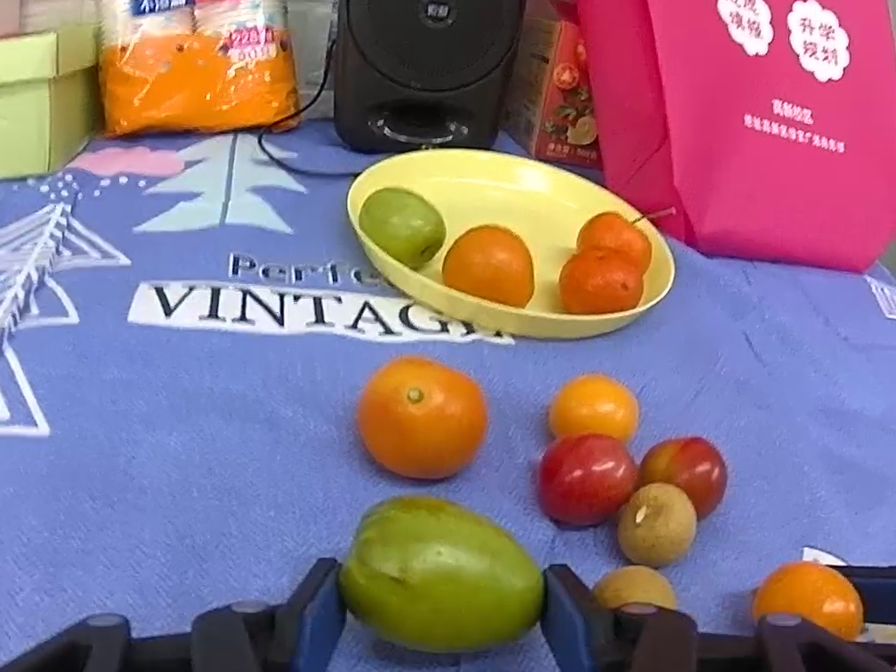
**Question:** If a waterline drawn on the image rose steadily from its bottom edge, which of the orange at pixel (420,413) or the green fruit at pixel (430,574) would it reach last?
**Answer:** the orange

**Question:** If a scanner read this picture from top to bottom, which of the green fruit at pixel (430,574) or the orange at pixel (420,413) would get scanned first?
**Answer:** the orange

**Question:** Would the orange at pixel (420,413) lead if the orange at pixel (420,413) and the green fruit at pixel (430,574) got reeled in toward the camera together?
**Answer:** no

